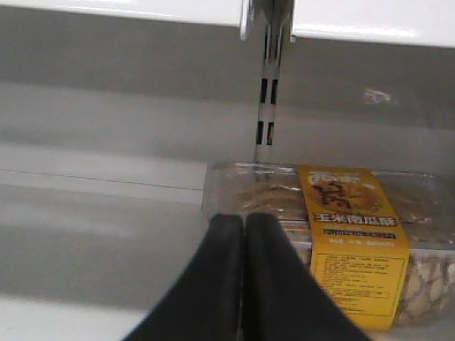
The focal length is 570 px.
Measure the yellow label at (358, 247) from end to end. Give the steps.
Physical span ≈ 15.0 cm
Edge pixels: (348, 168), (370, 329)
Span in pixels = √((370 - 348)² + (329 - 168)²) = 162 px
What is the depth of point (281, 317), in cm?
7.9
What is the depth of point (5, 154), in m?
0.682
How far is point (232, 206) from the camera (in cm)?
48.6
